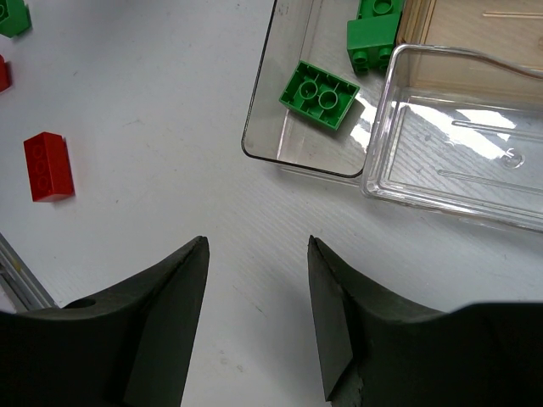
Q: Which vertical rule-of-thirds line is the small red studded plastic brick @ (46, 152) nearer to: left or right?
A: left
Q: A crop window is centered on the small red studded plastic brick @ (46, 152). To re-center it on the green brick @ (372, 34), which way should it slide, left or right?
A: right
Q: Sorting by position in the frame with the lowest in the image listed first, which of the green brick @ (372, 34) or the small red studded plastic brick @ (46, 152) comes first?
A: the small red studded plastic brick
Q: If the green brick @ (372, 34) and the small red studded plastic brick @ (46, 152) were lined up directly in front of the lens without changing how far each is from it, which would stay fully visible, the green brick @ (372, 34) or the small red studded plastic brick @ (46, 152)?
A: the green brick
